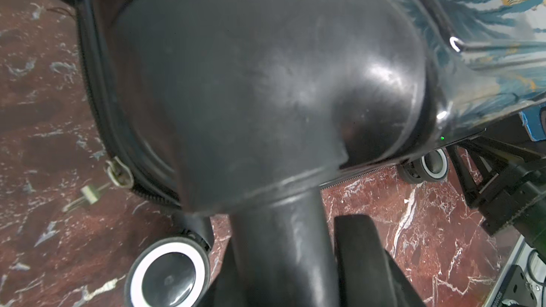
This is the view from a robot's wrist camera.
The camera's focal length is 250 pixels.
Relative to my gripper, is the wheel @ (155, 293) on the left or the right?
Left.
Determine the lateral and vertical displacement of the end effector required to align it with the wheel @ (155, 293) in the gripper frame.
10.5 centimeters to the left; 9.1 centimeters down.
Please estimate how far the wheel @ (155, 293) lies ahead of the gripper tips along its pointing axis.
4.1 centimeters.
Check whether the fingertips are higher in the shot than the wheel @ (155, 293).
Yes.
